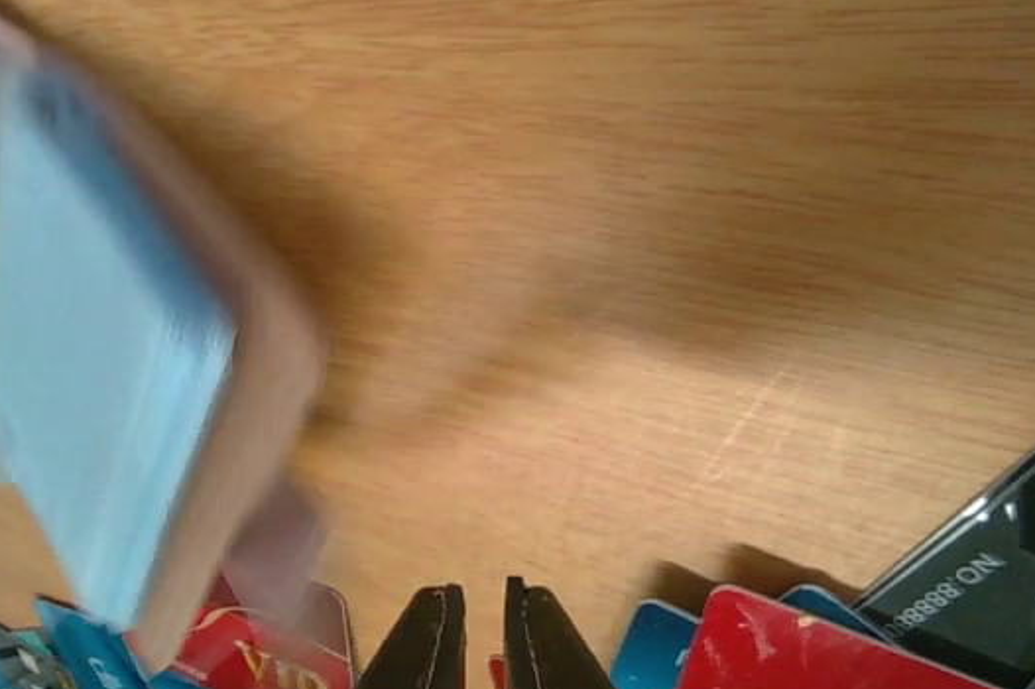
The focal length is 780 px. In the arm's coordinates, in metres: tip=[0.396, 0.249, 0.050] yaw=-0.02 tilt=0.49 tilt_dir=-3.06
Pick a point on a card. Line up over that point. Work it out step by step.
Card: pixel (662, 632)
Spot straight below the gripper: (591, 465)
Error right in the picture ≈ 0.016 m
Error up in the picture ≈ -0.026 m
Picture right, in the arm's axes = (cos(yaw), sin(yaw)) = (cos(-0.02), sin(-0.02)) = (1.000, -0.020)
Picture up, in the arm's axes = (-sin(yaw), cos(yaw)) = (0.020, 1.000)
Move = error right · picture right + error up · picture up = 0.016 · (1.000, -0.020) + (-0.026) · (0.020, 1.000) = (0.015, -0.026) m
Target = tip + move = (0.396, 0.249) + (0.015, -0.026) = (0.411, 0.223) m
Distance to move = √(0.015² + (-0.026)²) = 0.030 m
Lined up to begin with (within 0.02 m)? 0.030 ≥ 0.02, so no
